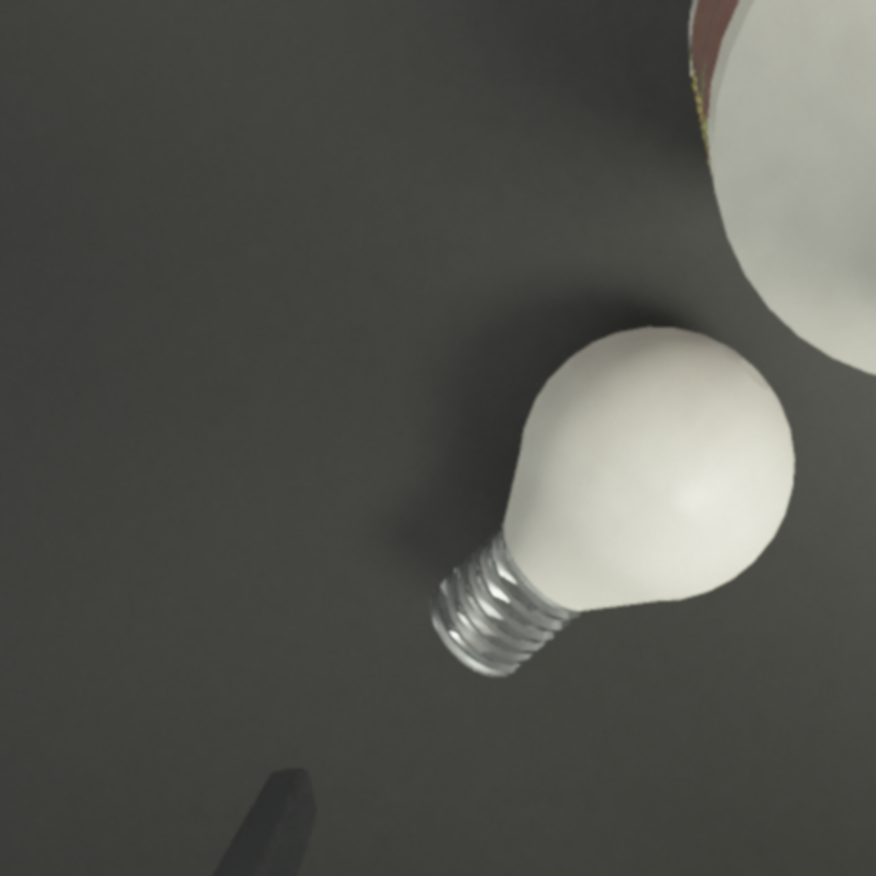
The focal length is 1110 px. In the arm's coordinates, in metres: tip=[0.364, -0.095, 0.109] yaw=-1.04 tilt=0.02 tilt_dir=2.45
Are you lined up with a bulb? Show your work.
Bulb: pixel (623, 493)
Going straight down, the gripper lands at: (699, 469)
Error right in the picture ≈ -0.014 m
Error up in the picture ≈ -0.004 m
Picture right, in the arm's axes = (cos(yaw), sin(yaw)) = (cos(-1.04), sin(-1.04)) = (0.506, -0.862)
Picture up, in the arm's axes = (-sin(yaw), cos(yaw)) = (0.862, 0.506)
Move = error right × picture right + error up × picture up = -0.014 × (0.506, -0.862) + (-0.004) × (0.862, 0.506) = (-0.011, 0.010) m
New position = tip + move = (0.364, -0.095) + (-0.011, 0.010) = (0.353, -0.085) m
Distance to move = √((-0.011)² + 0.010²) = 0.015 m
Lined up (within 0.02 m)? 0.015 < 0.02, so yes
